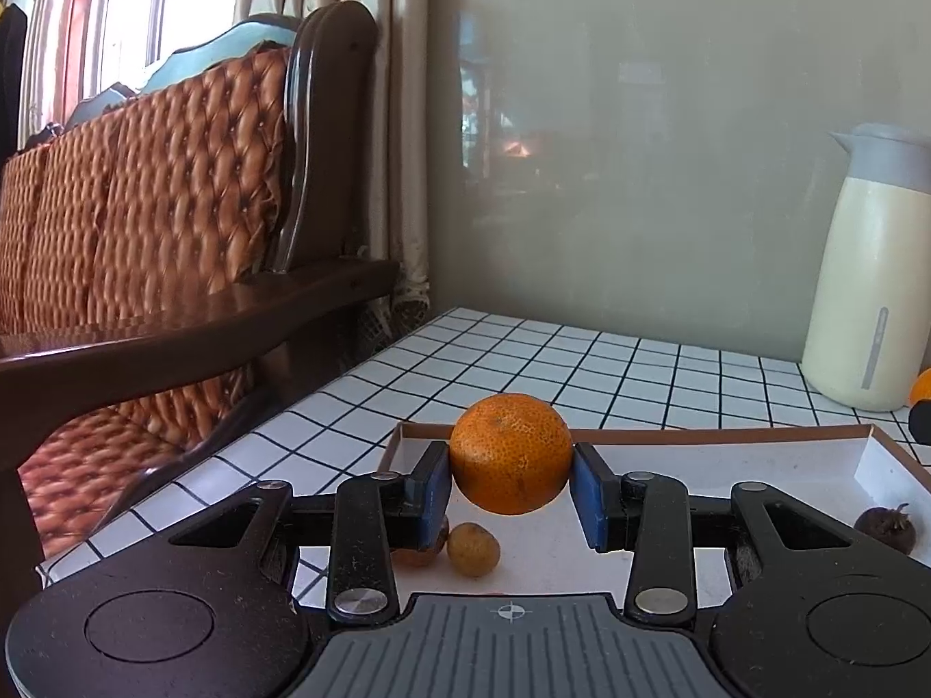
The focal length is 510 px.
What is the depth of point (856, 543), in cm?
6.6
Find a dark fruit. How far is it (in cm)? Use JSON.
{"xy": [887, 529], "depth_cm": 22.3}
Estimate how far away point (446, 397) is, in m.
0.434
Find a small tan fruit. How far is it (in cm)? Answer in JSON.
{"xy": [473, 549], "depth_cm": 23.3}
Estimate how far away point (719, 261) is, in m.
0.567
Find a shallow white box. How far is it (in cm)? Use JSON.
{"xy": [869, 460], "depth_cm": 29.3}
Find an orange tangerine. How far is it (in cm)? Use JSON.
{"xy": [511, 451], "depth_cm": 13.6}
